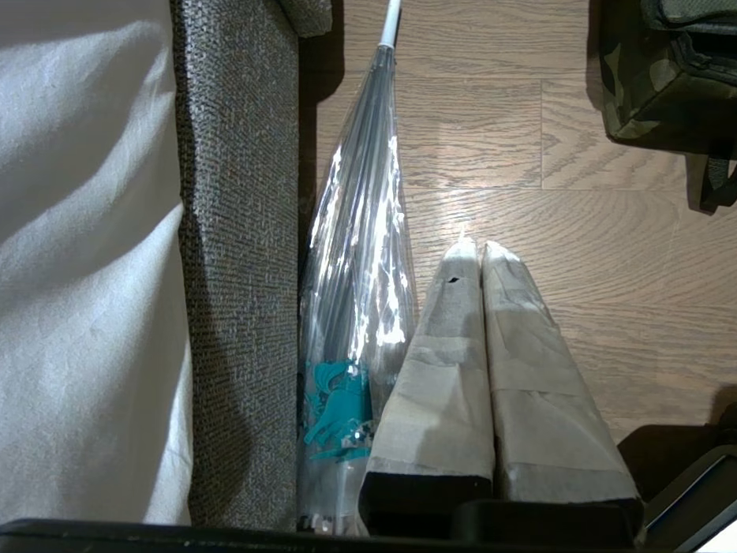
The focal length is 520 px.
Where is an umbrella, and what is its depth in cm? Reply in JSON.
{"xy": [357, 297], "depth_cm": 52.4}
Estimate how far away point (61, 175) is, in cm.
19.0
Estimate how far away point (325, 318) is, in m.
0.52
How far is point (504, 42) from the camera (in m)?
0.60
